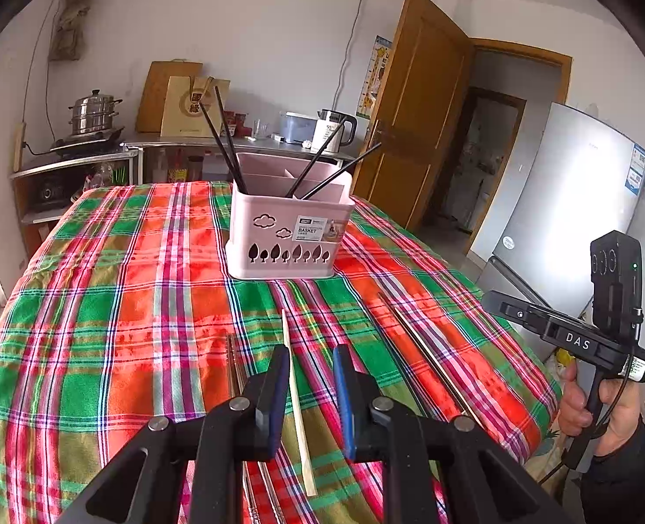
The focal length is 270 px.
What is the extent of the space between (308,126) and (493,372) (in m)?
1.495

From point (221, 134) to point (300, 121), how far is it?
451mm

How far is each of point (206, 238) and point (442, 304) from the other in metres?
0.383

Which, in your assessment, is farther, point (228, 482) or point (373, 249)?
point (373, 249)

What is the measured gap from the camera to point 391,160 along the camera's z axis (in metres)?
1.559

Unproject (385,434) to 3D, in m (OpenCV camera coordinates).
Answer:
(0.019, 0.049, 0.064)

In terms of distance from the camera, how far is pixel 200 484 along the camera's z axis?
1.64 inches

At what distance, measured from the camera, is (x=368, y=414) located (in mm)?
73

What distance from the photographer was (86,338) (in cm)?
17.8

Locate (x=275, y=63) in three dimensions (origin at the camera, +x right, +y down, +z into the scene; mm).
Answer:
(-275, -1230, 1303)

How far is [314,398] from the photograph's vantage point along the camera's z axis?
0.212 metres

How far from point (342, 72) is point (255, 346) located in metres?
1.875

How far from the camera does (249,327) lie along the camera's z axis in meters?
0.264

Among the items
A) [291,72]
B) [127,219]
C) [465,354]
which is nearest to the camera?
[465,354]

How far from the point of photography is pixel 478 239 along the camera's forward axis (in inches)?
107.76

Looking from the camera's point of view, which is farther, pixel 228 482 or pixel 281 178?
pixel 281 178

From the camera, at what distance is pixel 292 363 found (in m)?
0.234
